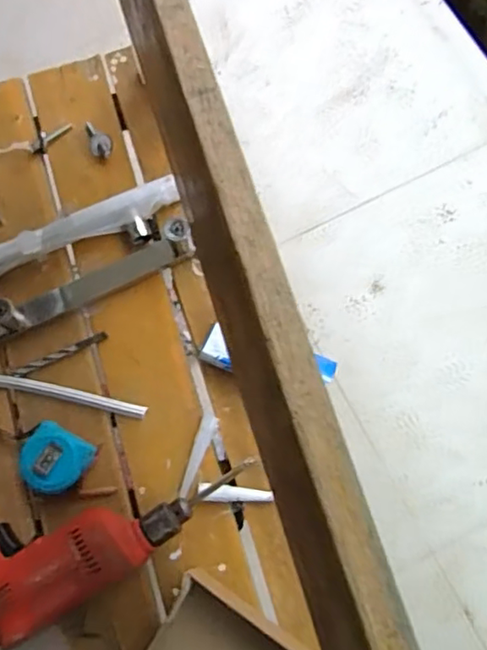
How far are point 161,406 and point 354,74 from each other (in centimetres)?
89.8

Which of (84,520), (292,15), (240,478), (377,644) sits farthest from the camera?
(292,15)

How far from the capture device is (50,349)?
661 millimetres

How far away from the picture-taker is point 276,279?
0.957 feet

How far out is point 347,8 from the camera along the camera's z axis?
1.26 m

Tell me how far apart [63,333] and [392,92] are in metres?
0.90

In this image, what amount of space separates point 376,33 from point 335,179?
34.6 cm

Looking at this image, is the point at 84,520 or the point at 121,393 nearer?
the point at 84,520

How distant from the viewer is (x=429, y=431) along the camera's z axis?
1.05 m

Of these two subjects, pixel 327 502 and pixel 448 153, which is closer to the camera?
pixel 327 502

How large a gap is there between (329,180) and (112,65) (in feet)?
1.76

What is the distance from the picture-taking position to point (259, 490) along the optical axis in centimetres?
62.3

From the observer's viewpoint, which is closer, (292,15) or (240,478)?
(240,478)

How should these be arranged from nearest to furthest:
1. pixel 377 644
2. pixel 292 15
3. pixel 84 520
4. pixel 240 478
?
1. pixel 377 644
2. pixel 84 520
3. pixel 240 478
4. pixel 292 15

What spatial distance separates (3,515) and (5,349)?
0.18 m

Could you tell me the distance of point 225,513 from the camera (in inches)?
24.63

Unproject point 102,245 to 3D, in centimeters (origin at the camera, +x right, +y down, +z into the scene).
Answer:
(-16.7, -9.5, 69.2)

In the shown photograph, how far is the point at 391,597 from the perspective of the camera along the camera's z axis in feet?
0.84

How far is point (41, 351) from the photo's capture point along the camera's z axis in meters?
0.66

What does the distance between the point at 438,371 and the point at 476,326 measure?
11.2 cm

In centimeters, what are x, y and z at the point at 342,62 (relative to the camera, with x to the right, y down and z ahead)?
(20.2, -54.3, 123.5)

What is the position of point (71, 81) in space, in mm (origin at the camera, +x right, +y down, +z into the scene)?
(-224, -316, 757)

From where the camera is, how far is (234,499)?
61.6cm
